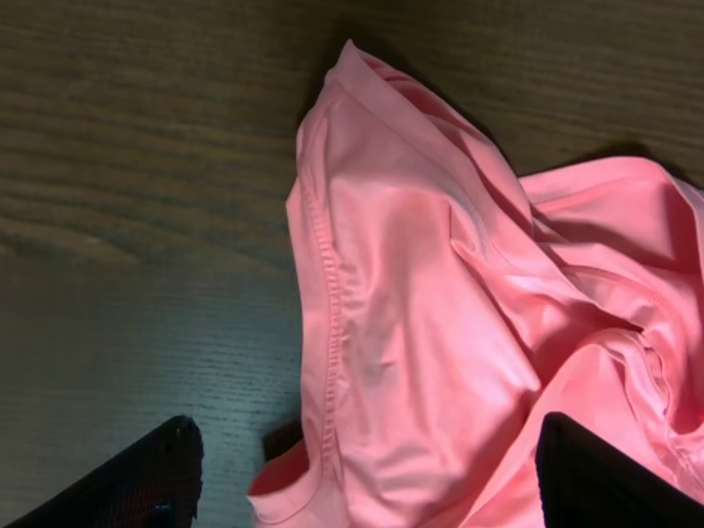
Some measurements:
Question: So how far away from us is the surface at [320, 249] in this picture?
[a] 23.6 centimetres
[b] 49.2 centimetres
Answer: a

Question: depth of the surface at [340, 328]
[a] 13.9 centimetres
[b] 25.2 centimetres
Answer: b

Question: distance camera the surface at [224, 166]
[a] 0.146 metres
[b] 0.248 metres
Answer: b

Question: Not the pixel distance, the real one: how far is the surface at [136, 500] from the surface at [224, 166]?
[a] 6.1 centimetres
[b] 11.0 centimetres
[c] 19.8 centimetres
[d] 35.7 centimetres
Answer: c

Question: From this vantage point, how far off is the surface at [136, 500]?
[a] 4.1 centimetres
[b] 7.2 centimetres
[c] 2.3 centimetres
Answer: b

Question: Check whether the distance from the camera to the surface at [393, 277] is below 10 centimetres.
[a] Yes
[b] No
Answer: b

